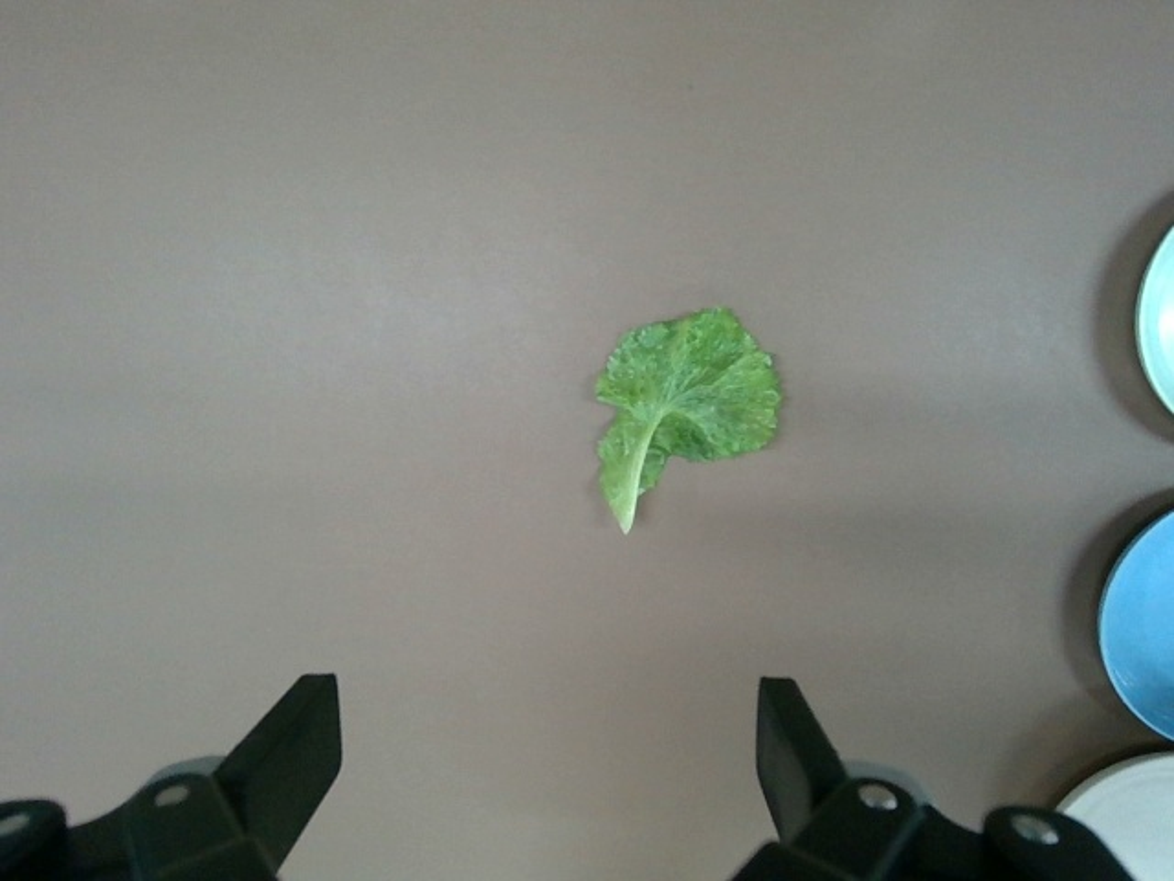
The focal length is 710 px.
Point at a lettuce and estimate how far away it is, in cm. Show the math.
Location: (688, 393)
Edges: (598, 451), (761, 349)
Size in the image = √((761 − 598)² + (451 − 349)²) = 192 px
Real size ≈ 14.0 cm
Distance = focal length × real size ÷ size in the image = 710 × 14.0 ÷ 192 = 51.8 cm
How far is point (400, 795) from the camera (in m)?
0.581
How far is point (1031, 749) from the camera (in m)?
0.545
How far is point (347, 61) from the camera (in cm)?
51.1
